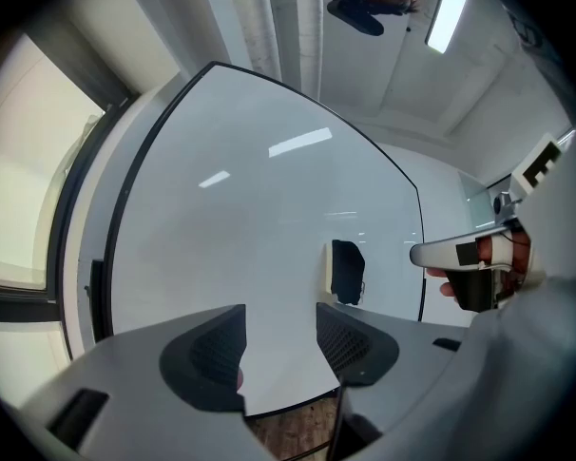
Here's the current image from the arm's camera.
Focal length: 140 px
**Compare the point at <300, 261> with the point at <359, 114>: which one is closer to the camera?**
The point at <300, 261>.

**Compare the point at <381, 218> with the eraser at <346, 273>: which one is closer to the camera?**
The eraser at <346, 273>.

**Compare the point at <309, 167> with the point at <361, 125>: which one is closer to the camera?**
The point at <309, 167>.

